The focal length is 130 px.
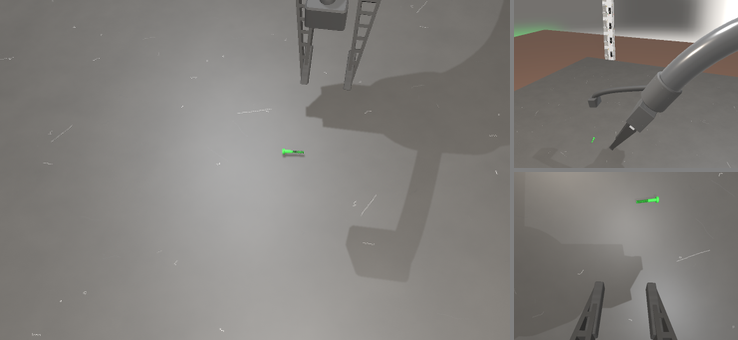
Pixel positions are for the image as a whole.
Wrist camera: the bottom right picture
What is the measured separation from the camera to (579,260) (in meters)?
0.141

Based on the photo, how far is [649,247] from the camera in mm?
139

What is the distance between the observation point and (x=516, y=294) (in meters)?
0.146

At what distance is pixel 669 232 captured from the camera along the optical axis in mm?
137

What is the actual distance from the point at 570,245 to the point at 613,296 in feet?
0.236

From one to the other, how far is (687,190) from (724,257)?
8.2 centimetres

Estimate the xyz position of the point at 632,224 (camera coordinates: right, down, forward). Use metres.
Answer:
(0.007, -0.032, 0.135)

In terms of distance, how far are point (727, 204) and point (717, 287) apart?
8.9 centimetres

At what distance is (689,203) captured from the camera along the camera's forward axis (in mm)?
132

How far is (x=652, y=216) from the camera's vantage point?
0.134 metres

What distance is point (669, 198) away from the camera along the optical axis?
13.1cm

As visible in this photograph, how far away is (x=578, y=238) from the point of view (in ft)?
0.448

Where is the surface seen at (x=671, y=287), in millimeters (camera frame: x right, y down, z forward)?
(51, 35, 148)
